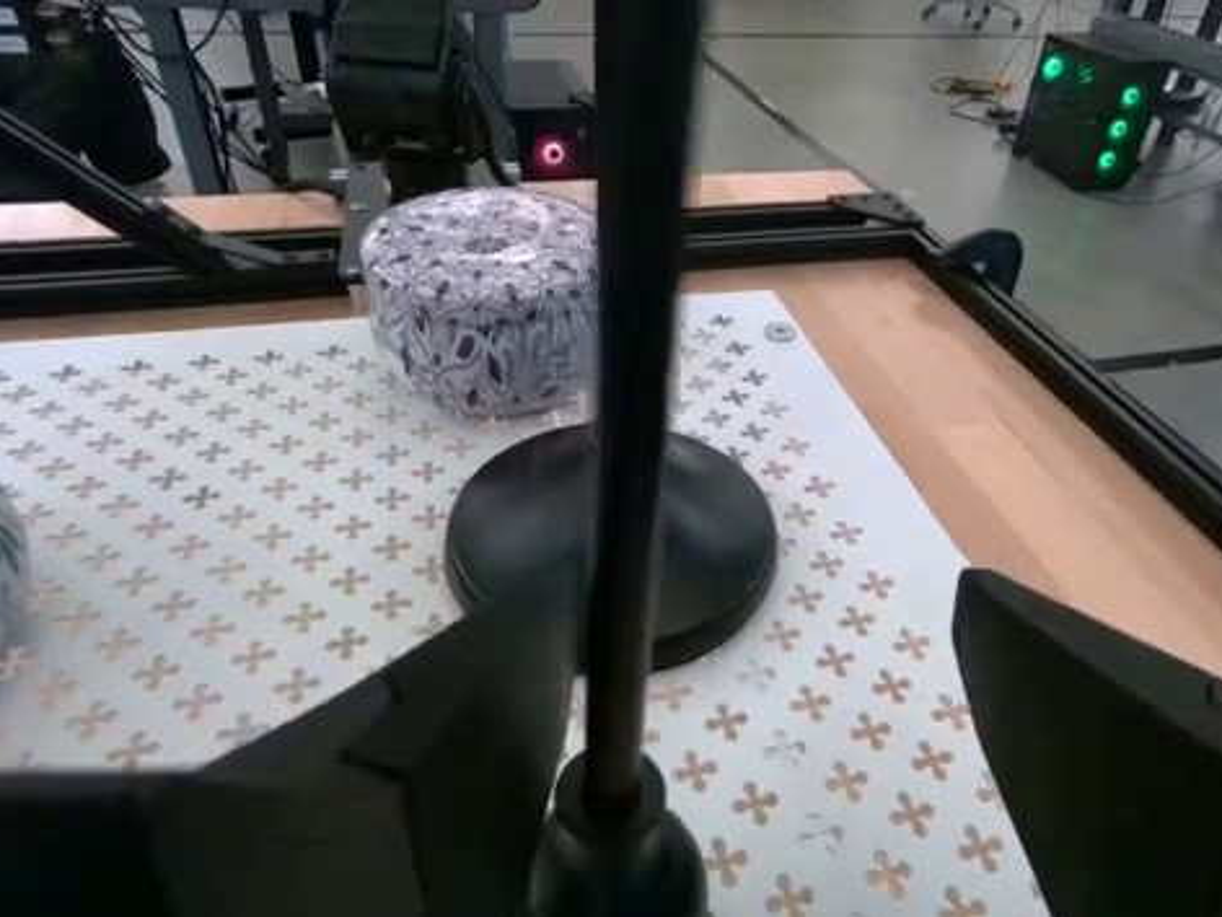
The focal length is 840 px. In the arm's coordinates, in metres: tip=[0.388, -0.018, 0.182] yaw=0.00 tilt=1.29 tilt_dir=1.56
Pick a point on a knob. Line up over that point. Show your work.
Knob: pixel (612, 858)
Going straight down, the gripper lands at: (750, 790)
Gap right in the picture ≈ -0.019 m
Gap up in the picture ≈ -0.027 m
Picture right, in the arm's axes = (cos(yaw), sin(yaw)) = (cos(0.00), sin(0.00)) = (1.000, 0.000)
Picture up, in the arm's axes = (-sin(yaw), cos(yaw)) = (0.000, 1.000)
Move = gap right × picture right + gap up × picture up = -0.019 × (1.000, 0.000) + (-0.027) × (0.000, 1.000) = (-0.019, -0.027) m
New position = tip + move = (0.388, -0.018) + (-0.019, -0.027) = (0.369, -0.045) m
Length of the move = √((-0.019)² + (-0.027)²) = 0.033 m
Already lined up (within 0.02 m)? 0.033 ≥ 0.02, so no
